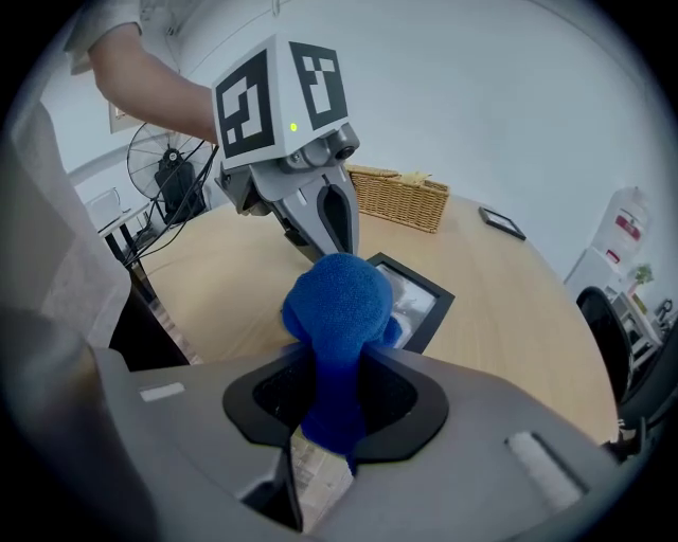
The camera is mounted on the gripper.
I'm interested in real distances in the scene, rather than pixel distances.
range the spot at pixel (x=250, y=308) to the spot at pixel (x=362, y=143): 0.970m
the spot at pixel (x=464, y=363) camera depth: 0.109m
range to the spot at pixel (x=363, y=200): 0.357m
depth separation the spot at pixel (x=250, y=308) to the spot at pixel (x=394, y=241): 0.114m
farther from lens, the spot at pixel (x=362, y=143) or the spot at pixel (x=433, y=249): the spot at pixel (x=362, y=143)
